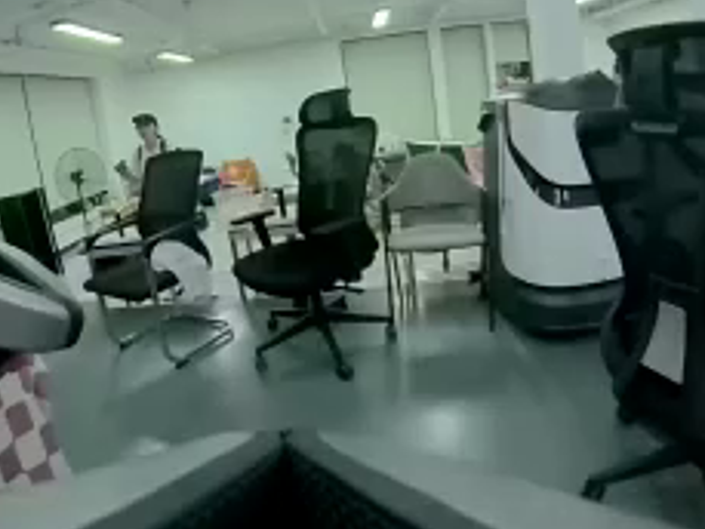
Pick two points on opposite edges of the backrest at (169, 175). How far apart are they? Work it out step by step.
Actual span ≈ 39.0 cm
Edge pixels: (166, 224), (172, 150)
Apparent span = √((172 - 166)² + (224 - 150)²) = 74 px
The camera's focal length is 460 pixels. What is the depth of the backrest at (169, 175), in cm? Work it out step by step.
Depth = focal length · actual span / apparent span = 460 · 39.0 / 74 = 242.4 cm
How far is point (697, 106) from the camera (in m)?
0.601
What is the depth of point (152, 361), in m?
2.228
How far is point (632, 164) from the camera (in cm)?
76.6
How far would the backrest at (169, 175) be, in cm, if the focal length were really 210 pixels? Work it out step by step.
Depth = focal length · actual span / apparent span = 210 · 39.0 / 74 = 110.7 cm
